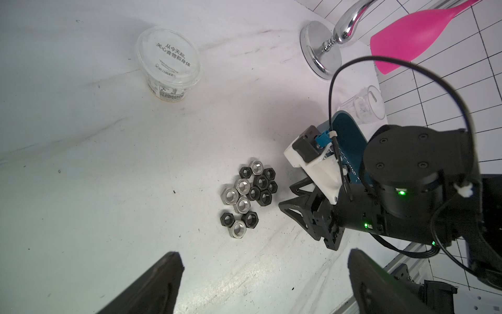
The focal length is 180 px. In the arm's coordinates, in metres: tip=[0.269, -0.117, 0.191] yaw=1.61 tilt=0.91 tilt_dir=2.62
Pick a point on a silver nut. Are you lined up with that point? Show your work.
Silver nut: pixel (230, 194)
Going straight down, the gripper lands at: (186, 228)
Offset right in the picture ≈ 0.060 m
Offset up in the picture ≈ 0.044 m
Picture right, in the arm's axes = (cos(yaw), sin(yaw)) = (cos(1.61), sin(1.61)) = (-0.039, 0.999)
Picture up, in the arm's axes = (-sin(yaw), cos(yaw)) = (-0.999, -0.039)
Move = offset right × picture right + offset up × picture up = 0.060 × (-0.039, 0.999) + 0.044 × (-0.999, -0.039) = (-0.046, 0.058) m
New position = tip + move = (0.269, -0.117) + (-0.046, 0.058) = (0.223, -0.059) m
Length of the move = √((-0.046)² + 0.058²) = 0.074 m
Lined up (within 0.02 m)? 0.074 ≥ 0.02, so no
